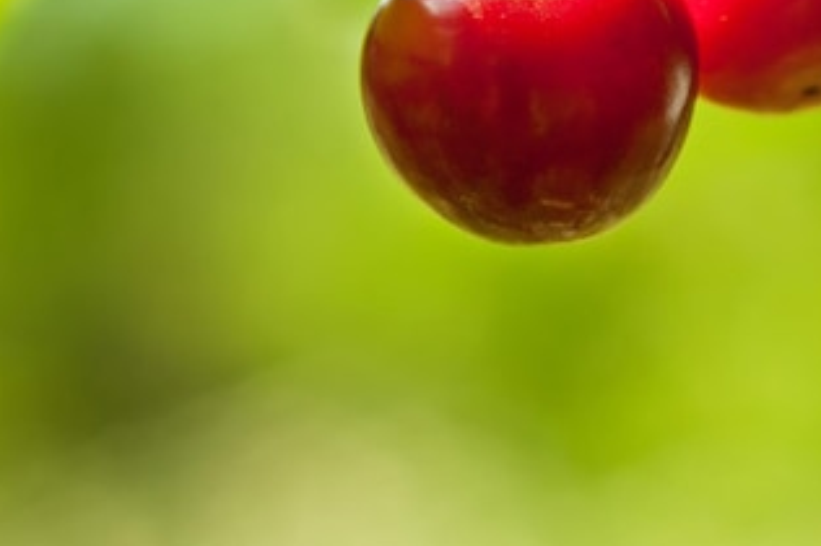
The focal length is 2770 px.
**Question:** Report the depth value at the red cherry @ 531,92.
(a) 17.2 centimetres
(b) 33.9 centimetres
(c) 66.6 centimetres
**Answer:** a

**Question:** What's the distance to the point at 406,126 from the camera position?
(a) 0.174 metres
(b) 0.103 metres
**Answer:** a

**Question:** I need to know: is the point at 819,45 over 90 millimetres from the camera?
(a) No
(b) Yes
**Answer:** b

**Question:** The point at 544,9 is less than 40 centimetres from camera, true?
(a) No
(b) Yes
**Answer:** b

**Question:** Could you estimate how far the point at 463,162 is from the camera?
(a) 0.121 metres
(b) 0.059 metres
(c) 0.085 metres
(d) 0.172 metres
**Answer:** d

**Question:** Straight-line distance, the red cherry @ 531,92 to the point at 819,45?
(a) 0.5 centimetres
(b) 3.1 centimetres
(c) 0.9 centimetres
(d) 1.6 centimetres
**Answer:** b

